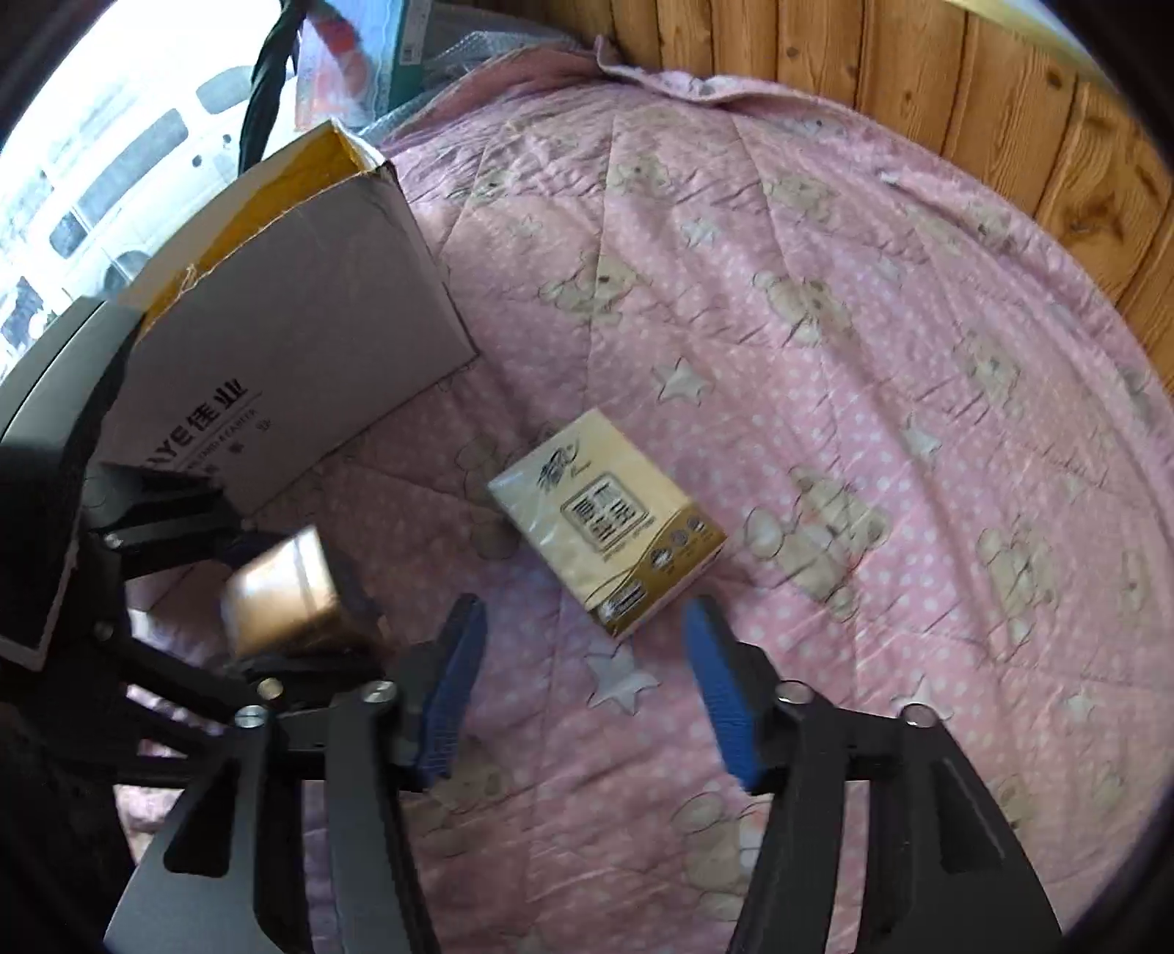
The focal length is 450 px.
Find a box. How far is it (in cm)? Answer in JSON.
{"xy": [621, 534], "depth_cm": 15.2}
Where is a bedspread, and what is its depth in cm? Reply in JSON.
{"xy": [833, 336], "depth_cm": 19.8}
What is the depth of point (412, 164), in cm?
35.0
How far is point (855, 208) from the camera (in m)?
0.237
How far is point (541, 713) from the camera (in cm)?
15.0
